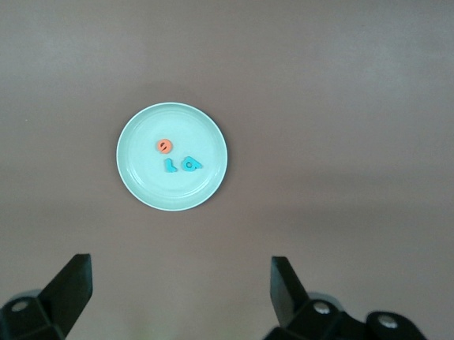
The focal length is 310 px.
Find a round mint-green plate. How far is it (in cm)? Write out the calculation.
Pixel: (176, 180)
Edge pixels: (116, 156), (227, 156)
Span in pixels = 227 - 116 = 111 px
Actual span ≈ 19.8 cm
Depth = focal length · actual span / span in pixels = 310 · 19.8 / 111 = 55.3 cm
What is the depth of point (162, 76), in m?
0.546
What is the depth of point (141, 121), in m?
0.547
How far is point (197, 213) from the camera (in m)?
0.587
